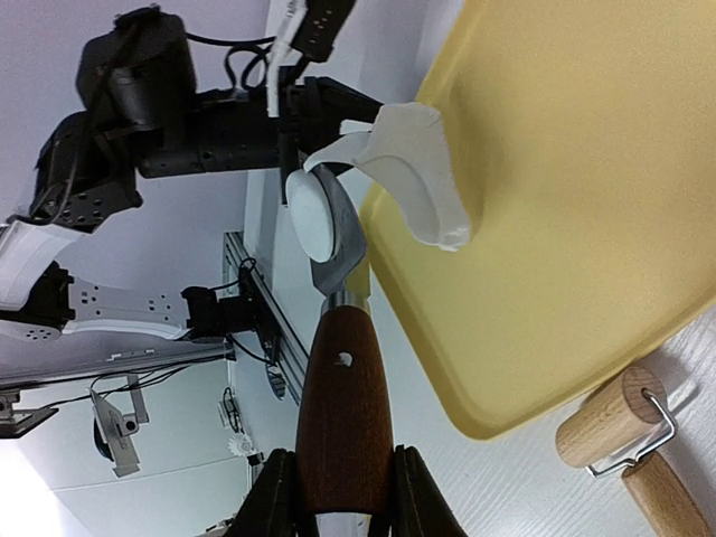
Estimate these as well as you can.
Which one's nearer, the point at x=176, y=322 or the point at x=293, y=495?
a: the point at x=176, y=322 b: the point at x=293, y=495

b

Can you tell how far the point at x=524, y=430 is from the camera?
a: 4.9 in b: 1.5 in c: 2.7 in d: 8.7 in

d

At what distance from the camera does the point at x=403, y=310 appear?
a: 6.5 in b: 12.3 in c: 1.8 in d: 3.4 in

b

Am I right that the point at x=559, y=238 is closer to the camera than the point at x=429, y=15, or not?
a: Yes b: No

a

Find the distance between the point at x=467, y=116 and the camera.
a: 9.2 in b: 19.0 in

a

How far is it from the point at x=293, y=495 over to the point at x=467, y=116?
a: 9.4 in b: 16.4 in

a

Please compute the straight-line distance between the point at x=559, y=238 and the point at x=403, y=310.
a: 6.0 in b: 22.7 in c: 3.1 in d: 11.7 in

a

